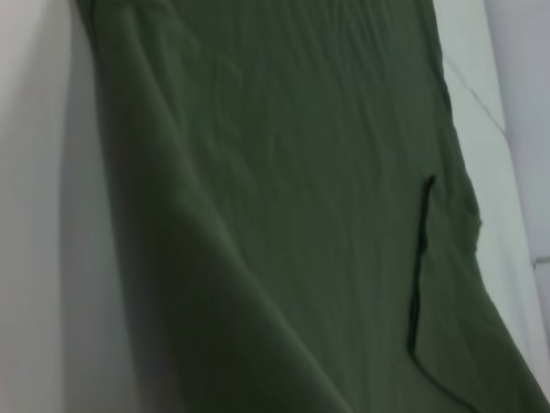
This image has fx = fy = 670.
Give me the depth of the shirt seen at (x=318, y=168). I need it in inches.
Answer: 15.4 inches
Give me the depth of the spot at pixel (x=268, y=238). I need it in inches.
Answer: 12.8 inches
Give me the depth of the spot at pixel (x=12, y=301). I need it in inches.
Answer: 7.4 inches
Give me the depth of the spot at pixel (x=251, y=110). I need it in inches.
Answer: 13.3 inches
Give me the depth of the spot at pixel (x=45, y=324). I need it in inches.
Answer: 7.7 inches
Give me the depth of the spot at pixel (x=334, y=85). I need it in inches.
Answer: 17.4 inches
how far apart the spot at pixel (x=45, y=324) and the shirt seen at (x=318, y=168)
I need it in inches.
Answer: 8.8 inches
